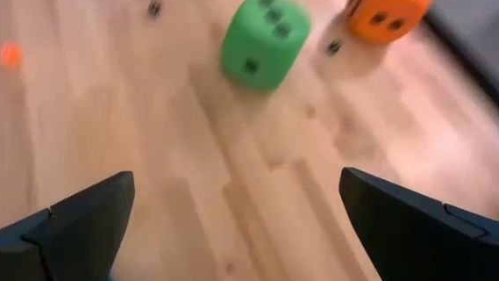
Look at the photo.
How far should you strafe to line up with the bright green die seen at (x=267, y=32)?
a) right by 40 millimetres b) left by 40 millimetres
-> a
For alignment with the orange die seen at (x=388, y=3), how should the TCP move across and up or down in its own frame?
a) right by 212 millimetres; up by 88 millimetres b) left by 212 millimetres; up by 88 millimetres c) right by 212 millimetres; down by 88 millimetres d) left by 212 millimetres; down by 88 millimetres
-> a
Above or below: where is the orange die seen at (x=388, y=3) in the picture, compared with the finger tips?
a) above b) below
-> a
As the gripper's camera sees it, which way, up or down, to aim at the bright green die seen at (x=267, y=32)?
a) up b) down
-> a
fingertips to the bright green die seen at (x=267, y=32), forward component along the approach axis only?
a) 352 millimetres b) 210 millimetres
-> b
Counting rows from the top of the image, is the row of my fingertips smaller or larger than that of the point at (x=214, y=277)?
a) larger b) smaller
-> b
